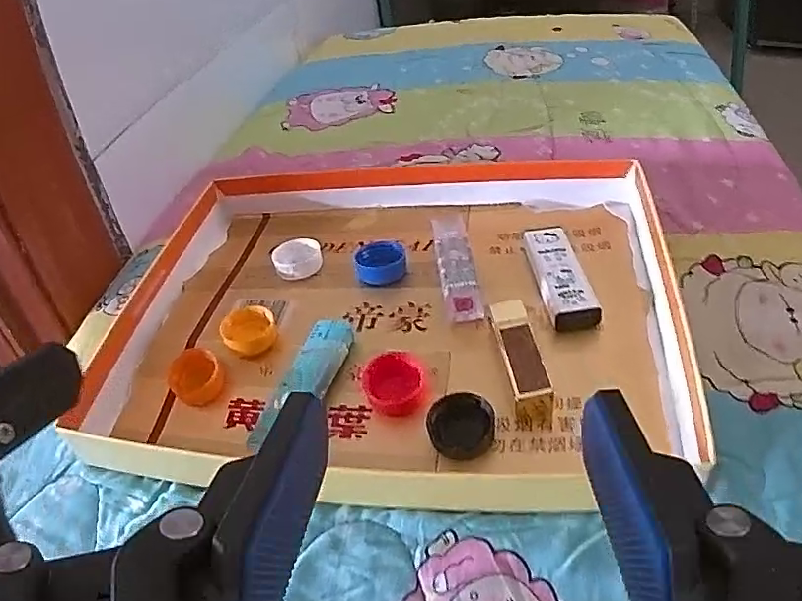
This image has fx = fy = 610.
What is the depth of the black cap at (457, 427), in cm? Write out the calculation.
Physical size ≈ 3.1 cm
Endpoints: (426, 427), (496, 427)
Size in pixels = 496 - 426 = 70 px
Distance = focal length × physical size / size in pixels = 610 × 3.1 / 70 = 27.0 cm
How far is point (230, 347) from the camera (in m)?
0.302
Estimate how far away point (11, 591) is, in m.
0.054
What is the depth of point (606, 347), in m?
0.297
